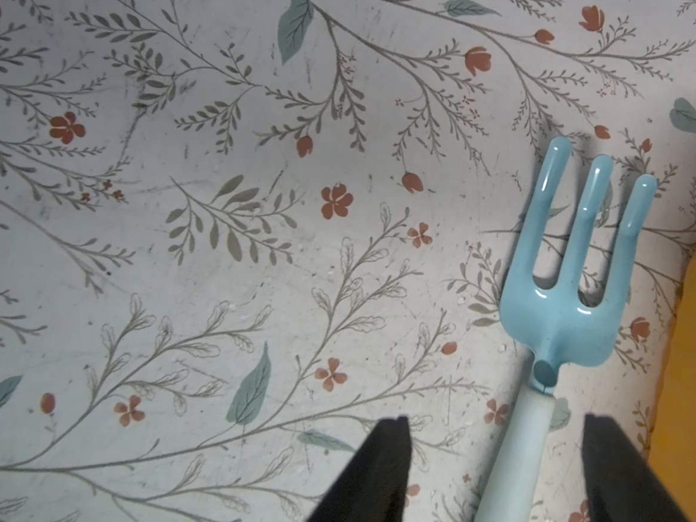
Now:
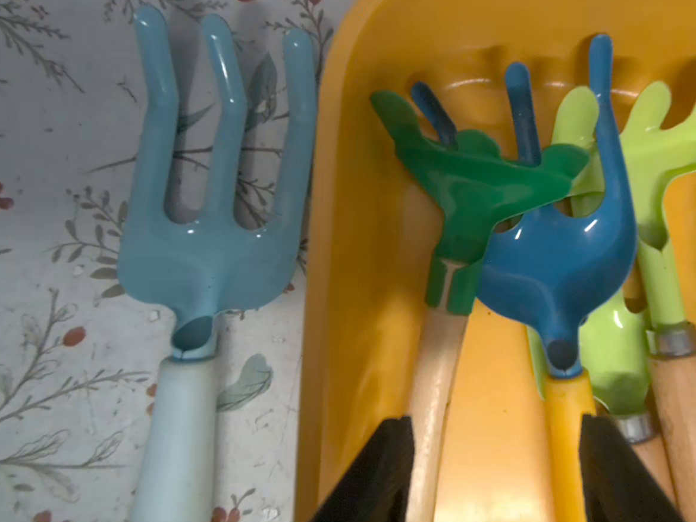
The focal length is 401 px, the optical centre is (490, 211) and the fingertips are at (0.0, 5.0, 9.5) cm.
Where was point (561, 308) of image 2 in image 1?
out of view
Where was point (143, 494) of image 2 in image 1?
[503, 483]
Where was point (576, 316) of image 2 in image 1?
out of view
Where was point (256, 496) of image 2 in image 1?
[542, 507]
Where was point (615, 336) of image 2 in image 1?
out of view
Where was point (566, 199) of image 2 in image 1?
out of view
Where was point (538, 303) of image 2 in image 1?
out of view
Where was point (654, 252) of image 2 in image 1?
out of view
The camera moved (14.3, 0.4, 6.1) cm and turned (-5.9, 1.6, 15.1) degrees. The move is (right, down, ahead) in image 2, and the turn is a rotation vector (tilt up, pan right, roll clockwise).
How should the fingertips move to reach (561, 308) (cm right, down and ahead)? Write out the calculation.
In image 1: out of view, so can't triangulate
Estimated depth ≈ 15.4 cm
Right of the camera ≈ 2.7 cm
Down from the camera ≈ 3.5 cm
Offset = (right, down, depth) - fingertips = (2.7, 3.5, 15.4) - (0.0, 5.0, 9.5) = (2.7, -1.5, 5.9) cm
Between the fingers? no
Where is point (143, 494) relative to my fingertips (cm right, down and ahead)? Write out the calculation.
In image 1: (503, 483)
Lens distortion: small
Without the rotation = (503, 483) rotated by (5.9, -1.6, -15.1) degrees = (552, 416)
Shift in x = 552 - 143 = 409 px
Pixels from centre = 552 - 490 = 62 px
Depth = (focal length · move right - pixels from centre · move ahead) / shift = (401 · 14.3 - 62 · 6.1) / 409 = (5734.3 - 378.2) / 409 = 5356.1 / 409 = 13.1 cm
Right of the camera ≈ -11.4 cm
Down from the camera ≈ 8.7 cm
Offset = (right, down, depth) - fingertips = (-11.4, 8.7, 13.1) - (0.0, 5.0, 9.5) = (-11.4, 3.7, 3.6) cm
Between the fingers? no
